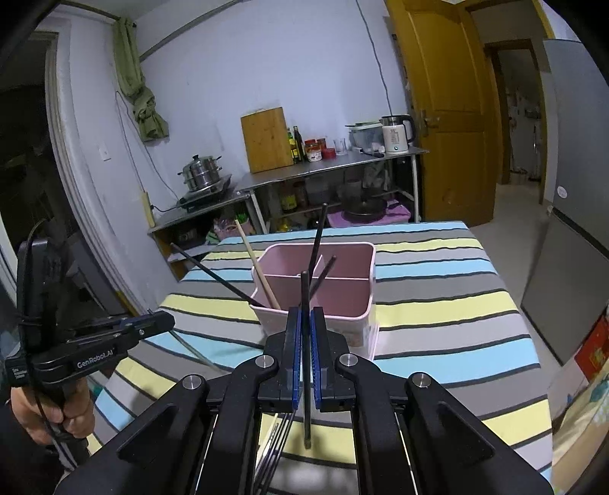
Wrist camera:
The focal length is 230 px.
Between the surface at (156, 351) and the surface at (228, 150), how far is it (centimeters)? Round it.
~153 centimeters.
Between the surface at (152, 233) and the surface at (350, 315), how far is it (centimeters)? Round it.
~147 centimeters.
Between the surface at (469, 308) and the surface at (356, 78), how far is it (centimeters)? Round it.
~171 centimeters.
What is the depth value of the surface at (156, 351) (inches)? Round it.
~15 inches.
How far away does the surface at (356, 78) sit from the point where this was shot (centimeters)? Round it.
~131 centimeters.
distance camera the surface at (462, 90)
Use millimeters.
~1037 millimeters.
